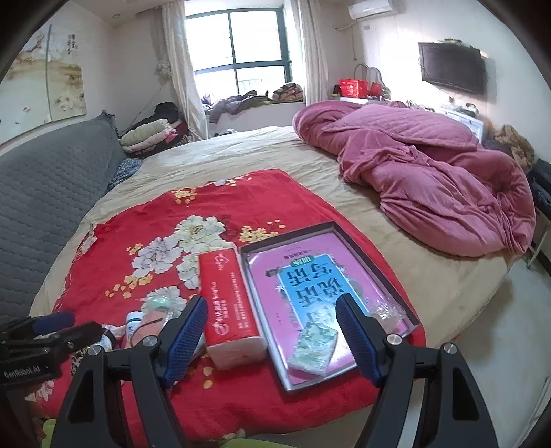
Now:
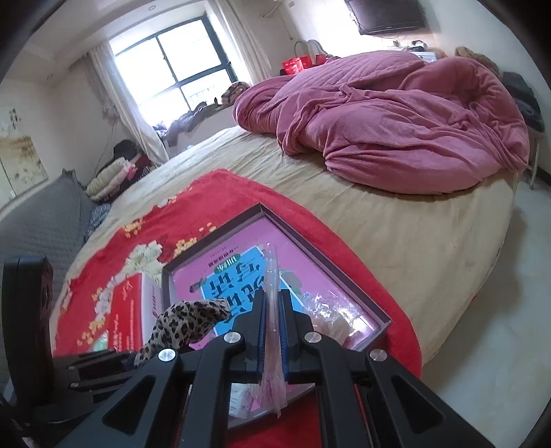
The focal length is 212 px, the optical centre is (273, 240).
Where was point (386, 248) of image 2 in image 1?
[416, 281]
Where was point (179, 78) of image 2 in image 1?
[237, 60]
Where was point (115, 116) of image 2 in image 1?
[168, 76]
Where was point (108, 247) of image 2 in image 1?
[151, 206]
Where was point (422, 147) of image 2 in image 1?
[454, 219]
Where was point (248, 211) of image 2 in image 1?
[322, 224]
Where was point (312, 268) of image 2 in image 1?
[370, 282]
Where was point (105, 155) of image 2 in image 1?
[146, 110]
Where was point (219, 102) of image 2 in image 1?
[270, 97]
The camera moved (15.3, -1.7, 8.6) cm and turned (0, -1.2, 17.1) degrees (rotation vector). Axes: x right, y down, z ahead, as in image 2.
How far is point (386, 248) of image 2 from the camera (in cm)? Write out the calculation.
In image 1: (416, 281)
Lens distortion: too large to triangulate
Depth by eye ~ 25.8 cm
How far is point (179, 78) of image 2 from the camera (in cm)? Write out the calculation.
In image 1: (237, 60)
Lens distortion: too large to triangulate
Depth by eye ~ 243.5 cm
